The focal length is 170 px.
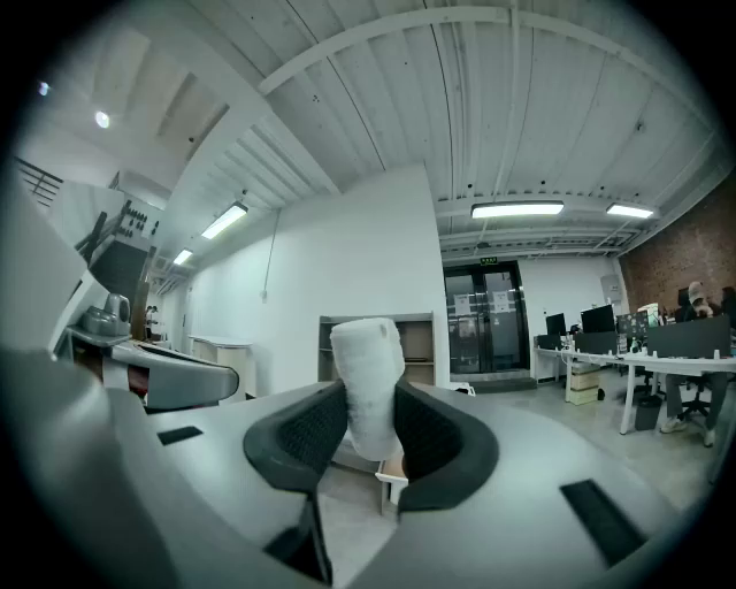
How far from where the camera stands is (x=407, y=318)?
114.9 centimetres

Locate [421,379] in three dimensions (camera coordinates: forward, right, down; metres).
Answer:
(1.127, 0.353, 0.581)

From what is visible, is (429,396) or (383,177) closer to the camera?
(429,396)

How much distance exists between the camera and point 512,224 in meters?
2.399

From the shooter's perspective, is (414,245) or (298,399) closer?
(298,399)

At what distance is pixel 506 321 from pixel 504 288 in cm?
76.3

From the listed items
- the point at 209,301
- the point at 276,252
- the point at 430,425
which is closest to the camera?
the point at 430,425

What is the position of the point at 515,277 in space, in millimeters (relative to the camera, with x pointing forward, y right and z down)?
(3341, 3352, -429)

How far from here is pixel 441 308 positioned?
1187mm

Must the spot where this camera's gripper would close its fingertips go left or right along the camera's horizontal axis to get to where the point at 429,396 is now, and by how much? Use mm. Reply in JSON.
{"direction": "right", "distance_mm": 38}

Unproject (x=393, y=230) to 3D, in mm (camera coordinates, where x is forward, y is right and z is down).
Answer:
(1454, 198, -573)

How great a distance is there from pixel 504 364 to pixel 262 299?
4631 millimetres

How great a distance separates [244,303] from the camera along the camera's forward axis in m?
2.031

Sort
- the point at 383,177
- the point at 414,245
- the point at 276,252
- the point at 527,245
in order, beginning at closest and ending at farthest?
the point at 414,245 → the point at 383,177 → the point at 276,252 → the point at 527,245

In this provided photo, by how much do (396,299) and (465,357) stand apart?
10.431ft

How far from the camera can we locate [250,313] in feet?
6.365

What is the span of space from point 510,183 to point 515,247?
6.567 ft

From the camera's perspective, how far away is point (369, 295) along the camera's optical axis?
1405 mm

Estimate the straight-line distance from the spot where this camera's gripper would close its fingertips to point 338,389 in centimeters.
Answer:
1.7

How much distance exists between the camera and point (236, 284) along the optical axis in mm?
2204

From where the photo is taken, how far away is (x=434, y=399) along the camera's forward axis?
0.254ft

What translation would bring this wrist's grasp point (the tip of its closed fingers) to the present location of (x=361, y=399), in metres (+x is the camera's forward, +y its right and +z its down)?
(-0.012, 0.001, 0.009)

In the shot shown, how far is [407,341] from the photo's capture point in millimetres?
1222

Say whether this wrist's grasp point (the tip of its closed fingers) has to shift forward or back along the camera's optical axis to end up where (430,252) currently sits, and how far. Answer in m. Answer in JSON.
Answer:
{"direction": "forward", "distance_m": 1.193}

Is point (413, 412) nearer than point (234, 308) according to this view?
Yes

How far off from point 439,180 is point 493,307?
120.18 inches

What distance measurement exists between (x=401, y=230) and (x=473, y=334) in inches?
127.62
